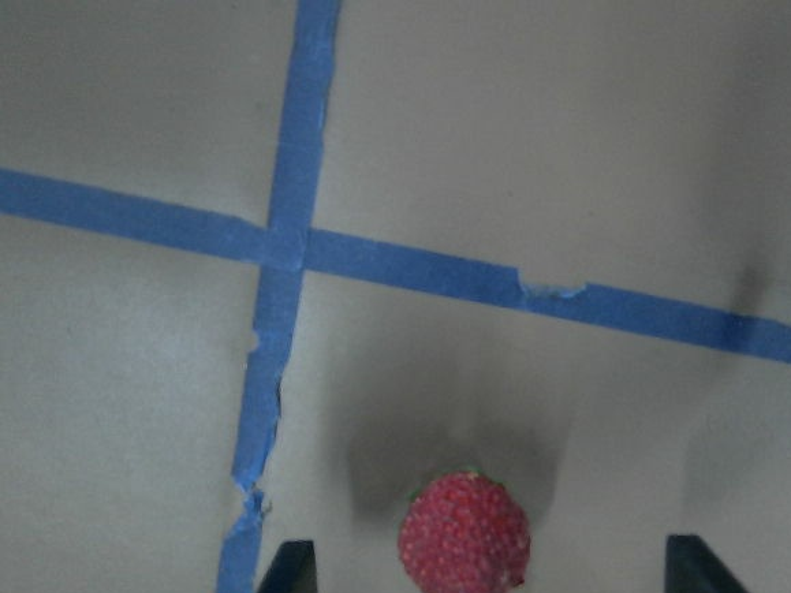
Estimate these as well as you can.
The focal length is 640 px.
<question>Relative to my fingertips, how far to the side is the berry at (x=462, y=540)?</question>
<answer>0.007 meters left.</answer>
